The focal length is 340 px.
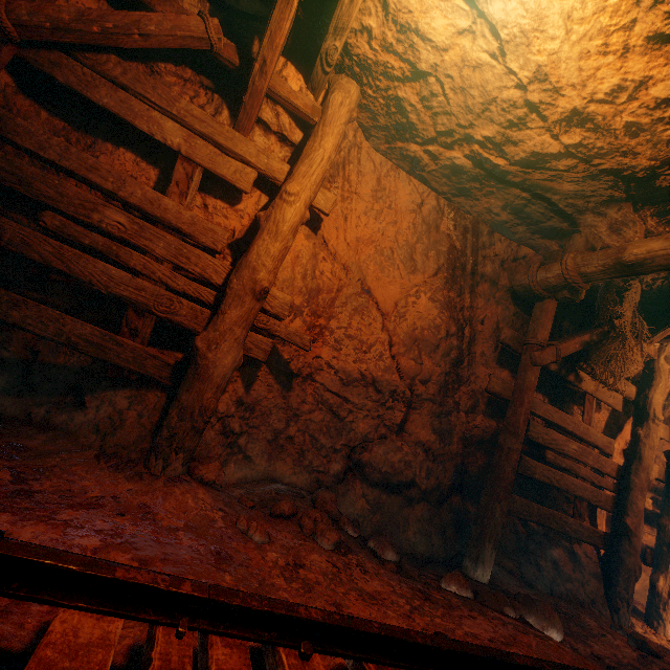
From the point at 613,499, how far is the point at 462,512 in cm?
253

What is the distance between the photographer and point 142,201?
3.05m

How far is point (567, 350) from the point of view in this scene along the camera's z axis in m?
4.45

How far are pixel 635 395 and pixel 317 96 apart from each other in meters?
6.46

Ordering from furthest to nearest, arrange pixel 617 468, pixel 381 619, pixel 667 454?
pixel 667 454 > pixel 617 468 > pixel 381 619

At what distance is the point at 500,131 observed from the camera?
11.5 ft

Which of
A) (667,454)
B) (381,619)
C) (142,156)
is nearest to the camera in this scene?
(381,619)

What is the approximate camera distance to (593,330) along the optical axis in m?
4.70

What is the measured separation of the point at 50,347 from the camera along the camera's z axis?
3119 mm

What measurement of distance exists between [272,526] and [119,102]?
402 cm

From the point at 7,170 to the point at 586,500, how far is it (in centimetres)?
768

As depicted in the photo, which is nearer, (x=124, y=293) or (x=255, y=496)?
(x=124, y=293)

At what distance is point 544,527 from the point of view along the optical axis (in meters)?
4.54

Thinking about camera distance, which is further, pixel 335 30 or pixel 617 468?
pixel 617 468

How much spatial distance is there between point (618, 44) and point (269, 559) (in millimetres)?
4556

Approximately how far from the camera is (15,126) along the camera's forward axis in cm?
275

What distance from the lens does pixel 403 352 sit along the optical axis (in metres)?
4.29

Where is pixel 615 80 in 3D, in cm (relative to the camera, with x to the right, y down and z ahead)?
(226, -206, 270)

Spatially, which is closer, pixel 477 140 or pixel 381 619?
pixel 381 619

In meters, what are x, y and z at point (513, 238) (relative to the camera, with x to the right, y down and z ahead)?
(2.72, -1.48, 5.11)

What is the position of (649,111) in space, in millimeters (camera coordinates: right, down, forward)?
(2614, -1857, 2783)

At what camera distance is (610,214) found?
4.06 metres

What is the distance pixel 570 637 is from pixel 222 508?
373 cm
